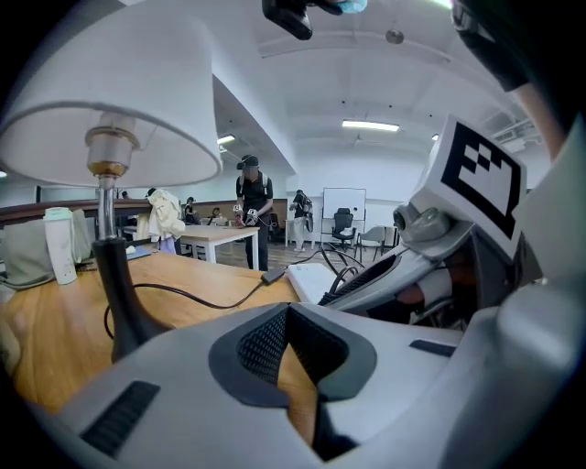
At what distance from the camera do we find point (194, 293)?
225 mm

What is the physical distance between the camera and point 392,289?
6.7 cm

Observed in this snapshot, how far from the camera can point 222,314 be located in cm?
18.4

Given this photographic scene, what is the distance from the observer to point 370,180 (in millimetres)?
3461

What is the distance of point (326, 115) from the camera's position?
2.56 metres

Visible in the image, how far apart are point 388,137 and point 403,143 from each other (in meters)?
0.52

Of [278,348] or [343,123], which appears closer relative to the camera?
[278,348]

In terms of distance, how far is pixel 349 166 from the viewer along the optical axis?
353.1 cm

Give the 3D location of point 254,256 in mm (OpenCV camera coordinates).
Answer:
(-434, 252, 1603)

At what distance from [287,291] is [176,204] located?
0.86 m

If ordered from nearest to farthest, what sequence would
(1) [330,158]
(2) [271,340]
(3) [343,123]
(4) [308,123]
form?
1. (2) [271,340]
2. (3) [343,123]
3. (4) [308,123]
4. (1) [330,158]

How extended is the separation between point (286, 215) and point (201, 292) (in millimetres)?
3973

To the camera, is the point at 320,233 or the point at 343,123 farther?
the point at 320,233

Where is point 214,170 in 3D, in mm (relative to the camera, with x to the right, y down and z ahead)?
(-74, -62, 118)

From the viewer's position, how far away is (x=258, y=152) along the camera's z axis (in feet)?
13.25

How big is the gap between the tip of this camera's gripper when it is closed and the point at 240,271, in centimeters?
28.3

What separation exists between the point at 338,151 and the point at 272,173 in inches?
81.73

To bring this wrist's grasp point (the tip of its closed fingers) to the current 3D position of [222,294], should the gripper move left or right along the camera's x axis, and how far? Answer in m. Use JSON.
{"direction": "left", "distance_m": 0.137}

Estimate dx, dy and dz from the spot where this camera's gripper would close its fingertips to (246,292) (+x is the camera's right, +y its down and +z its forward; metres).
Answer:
(-0.094, 0.060, 0.143)

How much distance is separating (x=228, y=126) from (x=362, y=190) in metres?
3.98

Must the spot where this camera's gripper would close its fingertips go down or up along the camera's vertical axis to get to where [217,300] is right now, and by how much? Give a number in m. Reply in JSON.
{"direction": "down", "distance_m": 0.064}

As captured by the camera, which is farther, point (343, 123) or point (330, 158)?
point (330, 158)

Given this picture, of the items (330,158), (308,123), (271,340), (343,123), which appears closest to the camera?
(271,340)

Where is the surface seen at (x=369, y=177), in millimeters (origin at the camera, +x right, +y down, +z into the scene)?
(2228, -1633, 3449)

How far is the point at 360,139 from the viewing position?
2.96 m

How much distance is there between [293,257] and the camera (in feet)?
9.52

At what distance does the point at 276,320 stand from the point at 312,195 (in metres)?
4.05
